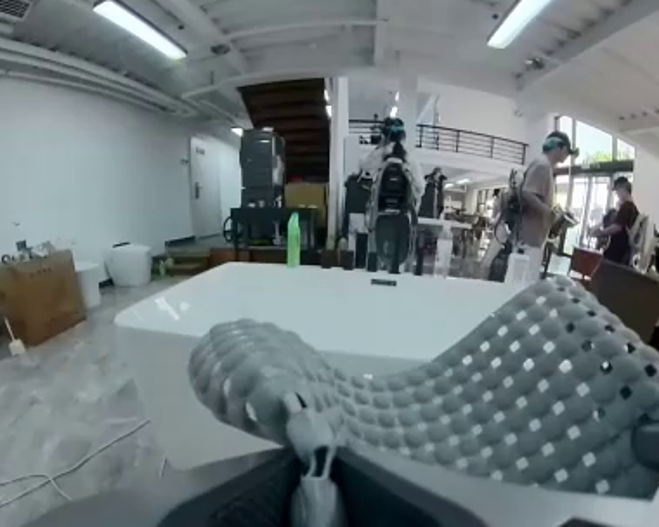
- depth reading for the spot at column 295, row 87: 358.2 cm
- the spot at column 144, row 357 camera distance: 54.0 cm
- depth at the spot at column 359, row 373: 45.9 cm
